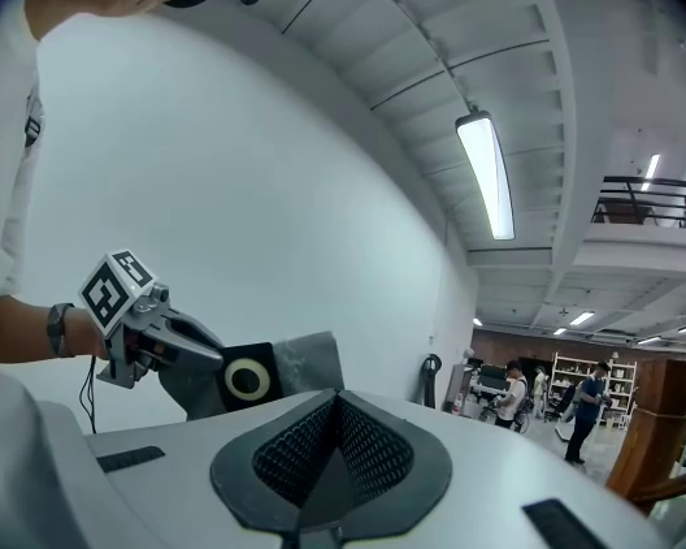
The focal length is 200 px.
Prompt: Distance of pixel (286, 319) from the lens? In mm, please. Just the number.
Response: 712

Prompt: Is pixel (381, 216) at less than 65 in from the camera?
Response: yes

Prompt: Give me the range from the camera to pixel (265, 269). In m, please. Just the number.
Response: 0.663

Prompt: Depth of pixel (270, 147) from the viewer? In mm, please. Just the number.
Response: 668

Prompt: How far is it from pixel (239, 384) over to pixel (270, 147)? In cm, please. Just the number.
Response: 79.2

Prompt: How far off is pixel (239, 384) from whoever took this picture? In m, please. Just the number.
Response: 0.213

